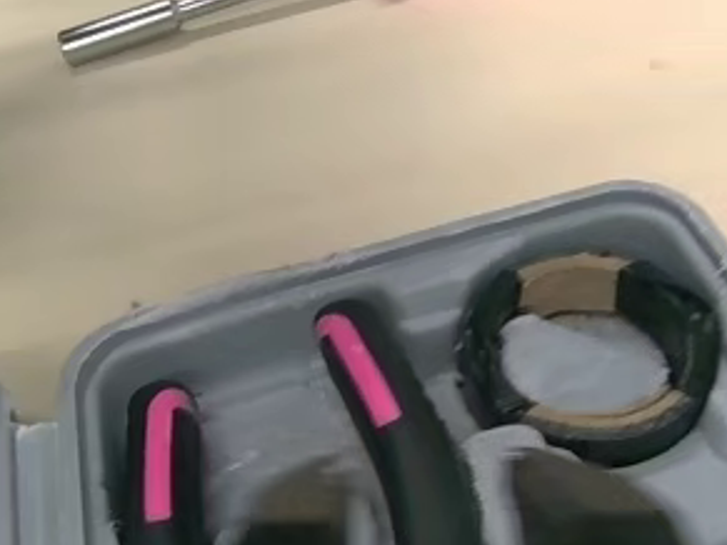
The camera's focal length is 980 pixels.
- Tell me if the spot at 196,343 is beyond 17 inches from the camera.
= no
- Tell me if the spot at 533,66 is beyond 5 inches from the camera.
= yes
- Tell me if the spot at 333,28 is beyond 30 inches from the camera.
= no
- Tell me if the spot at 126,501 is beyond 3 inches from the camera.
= yes
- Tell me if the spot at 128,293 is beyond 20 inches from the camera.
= no
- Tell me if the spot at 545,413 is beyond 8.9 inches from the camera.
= no
